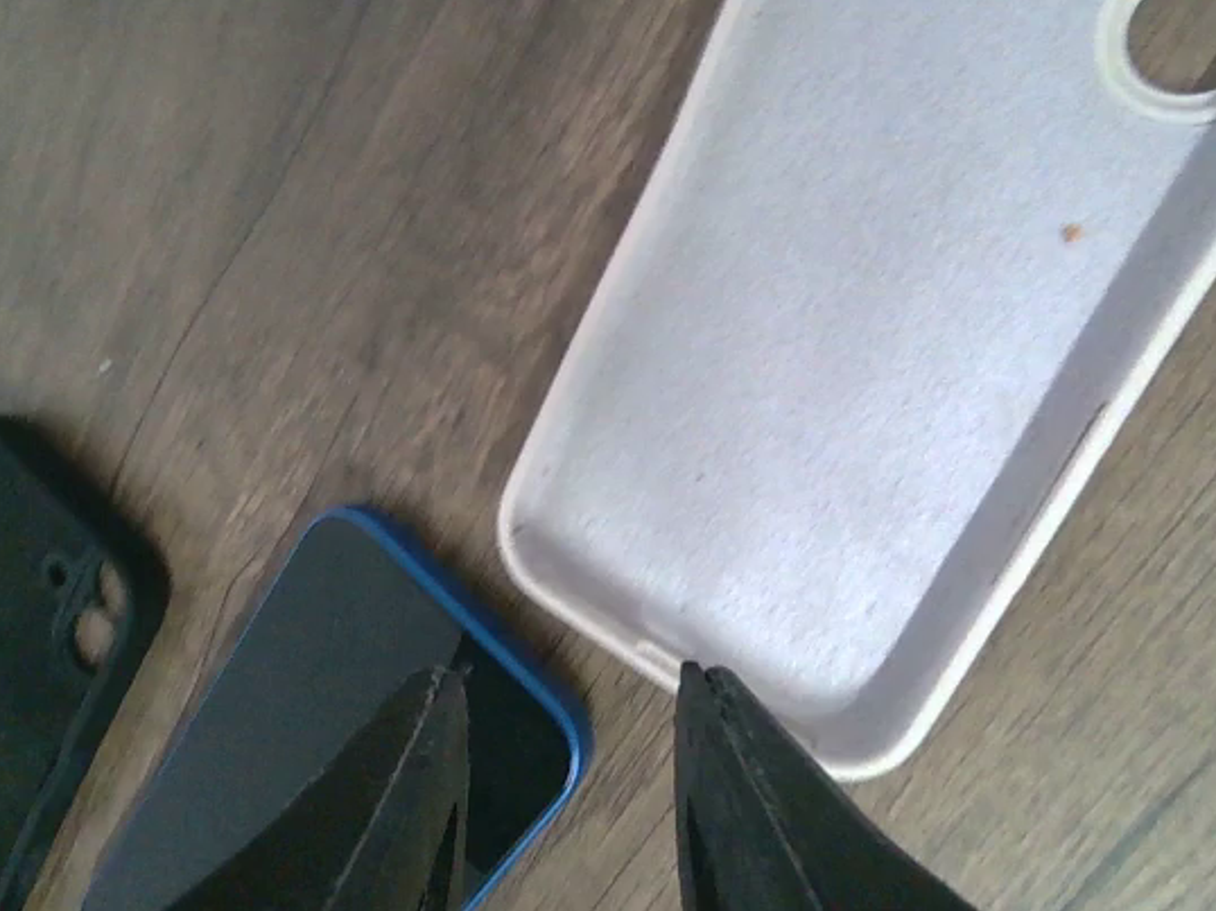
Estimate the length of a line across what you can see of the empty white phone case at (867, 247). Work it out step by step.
Actual size: about 7.7 cm
Opposite edges: (660, 154), (1152, 376)
Size in the image = sqrt((1152 - 660)^2 + (376 - 154)^2) = 540 px
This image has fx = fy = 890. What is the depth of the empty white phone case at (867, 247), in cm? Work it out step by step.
Distance from the camera = focal length * actual size / size in the image = 890 * 7.7 / 540 = 12.7 cm
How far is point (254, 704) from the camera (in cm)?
18.5
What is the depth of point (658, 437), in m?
0.146
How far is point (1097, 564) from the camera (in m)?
0.128
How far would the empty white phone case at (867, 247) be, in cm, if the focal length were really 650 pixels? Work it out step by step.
Distance from the camera = focal length * actual size / size in the image = 650 * 7.7 / 540 = 9.3 cm
